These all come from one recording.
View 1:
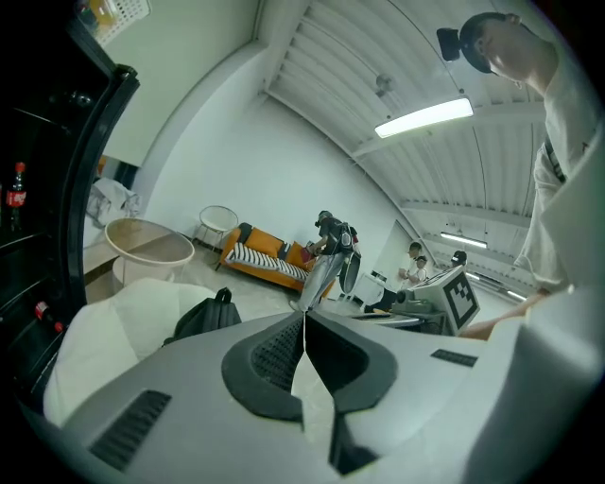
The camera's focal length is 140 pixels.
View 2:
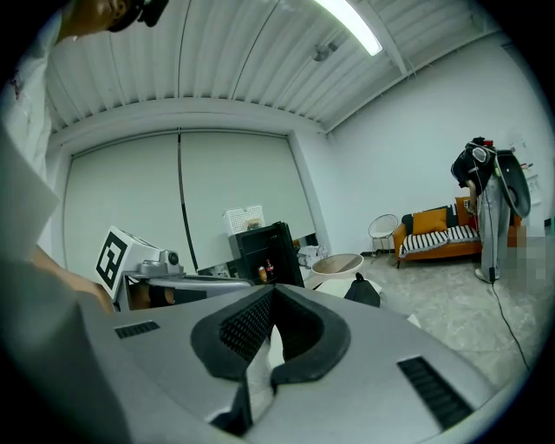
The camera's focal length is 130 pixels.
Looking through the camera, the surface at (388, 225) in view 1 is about 3.39 m away.
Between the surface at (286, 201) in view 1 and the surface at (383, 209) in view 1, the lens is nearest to the surface at (286, 201) in view 1.
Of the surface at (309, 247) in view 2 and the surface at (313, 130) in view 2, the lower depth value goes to the surface at (309, 247) in view 2.
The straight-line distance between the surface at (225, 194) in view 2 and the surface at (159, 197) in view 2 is 0.75 m.
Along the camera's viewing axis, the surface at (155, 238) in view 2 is 1.05 m out.
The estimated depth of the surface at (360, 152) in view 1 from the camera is 2.26 m.
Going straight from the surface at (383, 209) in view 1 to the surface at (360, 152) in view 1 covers 1.56 m.
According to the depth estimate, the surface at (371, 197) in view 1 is 2.99 m from the camera.
